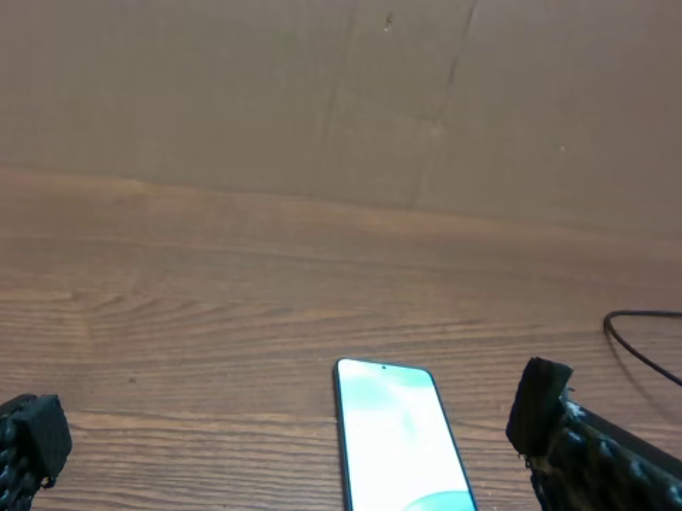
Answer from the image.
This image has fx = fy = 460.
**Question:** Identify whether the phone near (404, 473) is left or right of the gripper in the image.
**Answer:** Right

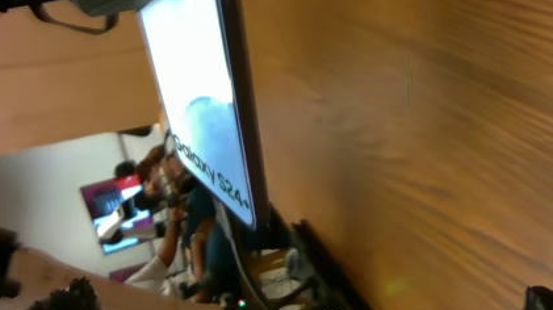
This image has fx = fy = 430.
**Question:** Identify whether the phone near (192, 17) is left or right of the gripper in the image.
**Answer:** Left

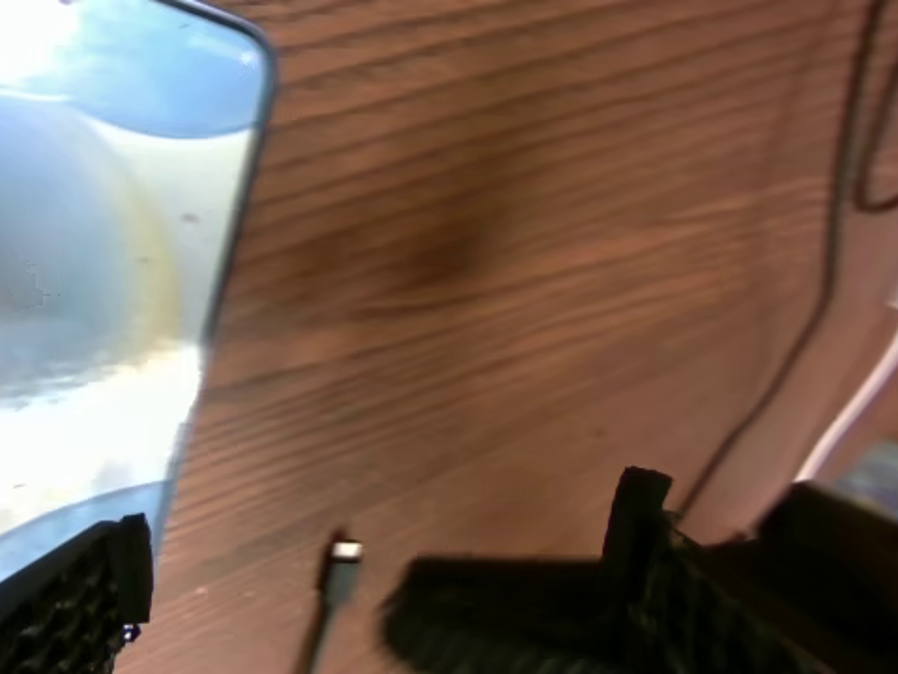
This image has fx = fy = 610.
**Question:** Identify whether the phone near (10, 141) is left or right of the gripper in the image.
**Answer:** Left

